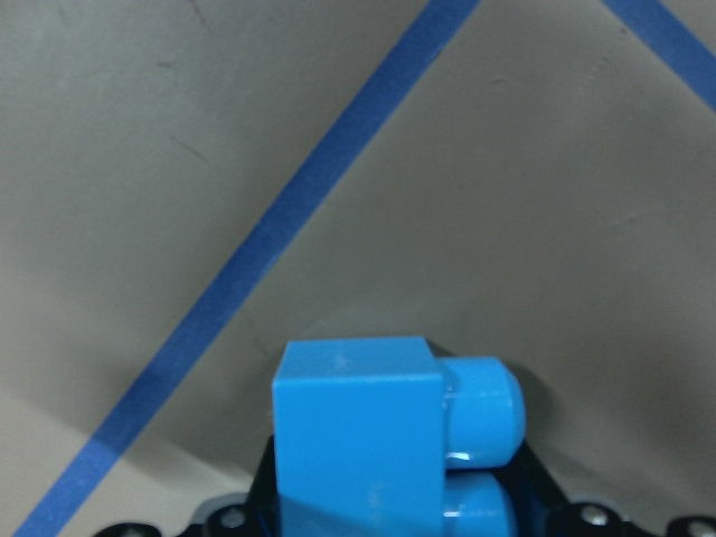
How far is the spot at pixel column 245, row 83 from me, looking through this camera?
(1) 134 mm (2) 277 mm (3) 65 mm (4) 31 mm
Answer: (1) 134 mm
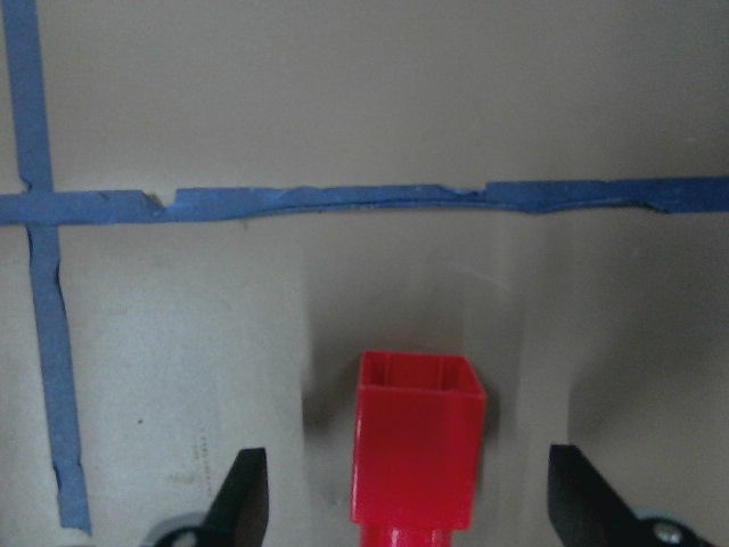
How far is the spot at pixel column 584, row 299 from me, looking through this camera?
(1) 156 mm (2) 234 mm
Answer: (1) 156 mm
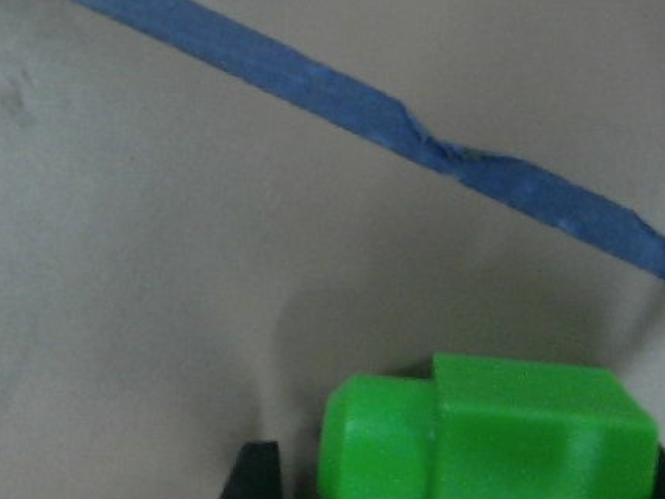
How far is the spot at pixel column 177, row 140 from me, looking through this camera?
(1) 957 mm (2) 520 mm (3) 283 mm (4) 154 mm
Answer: (4) 154 mm
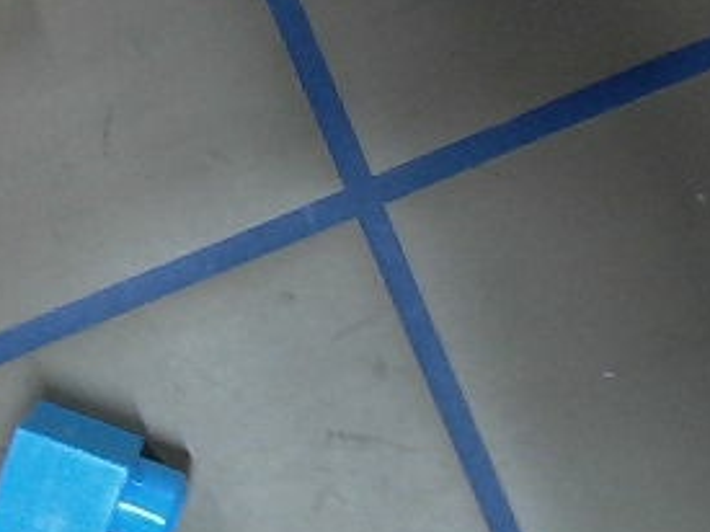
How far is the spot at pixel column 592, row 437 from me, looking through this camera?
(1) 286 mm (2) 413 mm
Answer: (2) 413 mm
